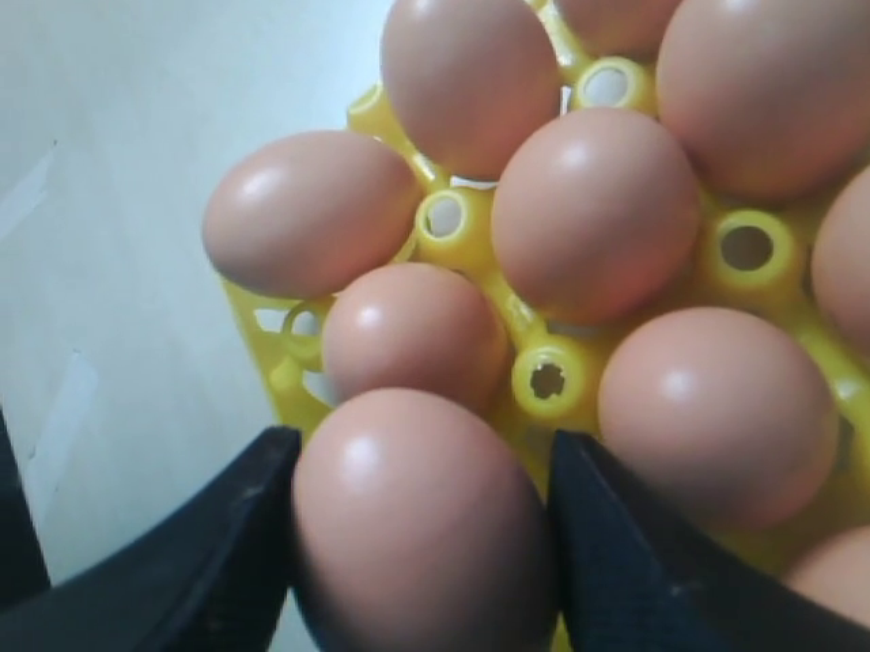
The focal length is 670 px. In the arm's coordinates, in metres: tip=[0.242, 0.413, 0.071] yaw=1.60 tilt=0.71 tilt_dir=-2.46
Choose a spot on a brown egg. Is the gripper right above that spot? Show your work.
Brown egg: pixel (420, 529)
Where the gripper would land: (430, 475)
Gap right in the picture ≈ 0.012 m
Gap up in the picture ≈ -0.004 m
Picture right, in the arm's axes = (cos(yaw), sin(yaw)) = (cos(1.60), sin(1.60)) = (-0.029, 1.000)
Picture up, in the arm's axes = (-sin(yaw), cos(yaw)) = (-1.000, -0.029)
Move = gap right * picture right + gap up * picture up = 0.012 * (-0.029, 1.000) + (-0.004) * (-1.000, -0.029) = (0.004, 0.012) m
Goal = tip + move = (0.242, 0.413) + (0.004, 0.012) = (0.246, 0.425) m
Distance to move = sqrt(0.004^2 + 0.012^2) = 0.013 m
Lined up (within 0.02 m)? 0.013 < 0.02, so yes
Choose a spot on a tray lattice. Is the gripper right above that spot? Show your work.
Tray lattice: pixel (551, 379)
Where the gripper would land: (430, 475)
Gap right in the picture ≈ 0.013 m
Gap up in the picture ≈ 0.020 m
Picture right, in the arm's axes = (cos(yaw), sin(yaw)) = (cos(1.60), sin(1.60)) = (-0.029, 1.000)
Picture up, in the arm's axes = (-sin(yaw), cos(yaw)) = (-1.000, -0.029)
Move = gap right * picture right + gap up * picture up = 0.013 * (-0.029, 1.000) + 0.020 * (-1.000, -0.029) = (-0.020, 0.012) m
Goal = tip + move = (0.242, 0.413) + (-0.020, 0.012) = (0.222, 0.425) m
Distance to move = sqrt((-0.020)^2 + 0.012^2) = 0.023 m
Lined up (within 0.02 m)? 0.023 >= 0.02, so no
